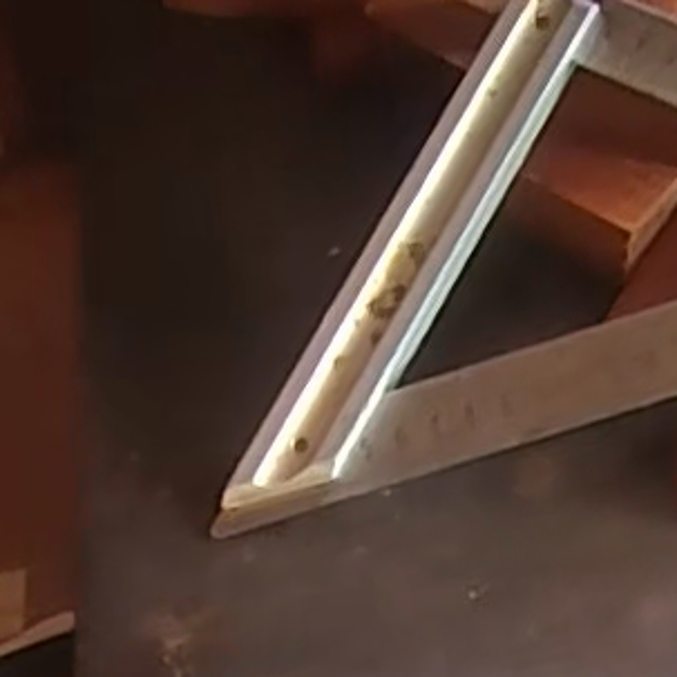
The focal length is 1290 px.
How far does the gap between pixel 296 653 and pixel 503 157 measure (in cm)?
15.1

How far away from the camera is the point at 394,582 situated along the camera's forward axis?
0.352 metres

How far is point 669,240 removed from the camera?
39.9 cm

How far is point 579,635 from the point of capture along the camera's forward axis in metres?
0.334

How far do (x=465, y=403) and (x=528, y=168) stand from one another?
0.257ft

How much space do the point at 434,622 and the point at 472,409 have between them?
0.191 ft

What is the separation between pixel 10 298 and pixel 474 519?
4.069ft

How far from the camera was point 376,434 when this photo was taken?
35.7 centimetres

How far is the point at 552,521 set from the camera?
14.10 inches

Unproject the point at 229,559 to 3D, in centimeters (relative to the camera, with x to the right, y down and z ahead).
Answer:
(-2.9, 6.1, 36.1)

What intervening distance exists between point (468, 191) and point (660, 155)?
6.3 centimetres

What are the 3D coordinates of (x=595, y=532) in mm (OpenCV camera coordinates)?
(72, 54, 354)

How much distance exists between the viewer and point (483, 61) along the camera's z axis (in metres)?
0.370

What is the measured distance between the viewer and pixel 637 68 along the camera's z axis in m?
0.365

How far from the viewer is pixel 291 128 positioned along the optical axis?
1477mm

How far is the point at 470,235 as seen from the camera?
0.370 m

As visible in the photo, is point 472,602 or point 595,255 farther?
point 595,255

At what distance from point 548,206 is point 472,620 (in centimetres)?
12.7

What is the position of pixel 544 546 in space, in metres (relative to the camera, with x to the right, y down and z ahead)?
(0.057, 0.057, 0.352)
